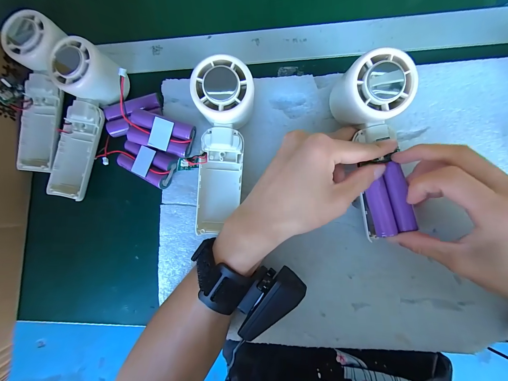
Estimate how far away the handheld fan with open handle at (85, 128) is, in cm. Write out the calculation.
Endpoints: (84, 38), (80, 201)
Real size: about 17.6 cm
Size in pixels = sqrt((84 - 80)^2 + (201 - 38)^2) = 163 px
Focal length: about 230 px
Distance from the camera = focal length * real size / size in pixels = 230 * 17.6 / 163 = 24.8 cm
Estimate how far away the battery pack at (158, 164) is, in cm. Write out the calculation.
Endpoints: (120, 153), (172, 176)
Real size: about 6.3 cm
Size in pixels = sqrt((172 - 120)^2 + (176 - 153)^2) = 57 px
Distance from the camera = focal length * real size / size in pixels = 230 * 6.3 / 57 = 25.4 cm
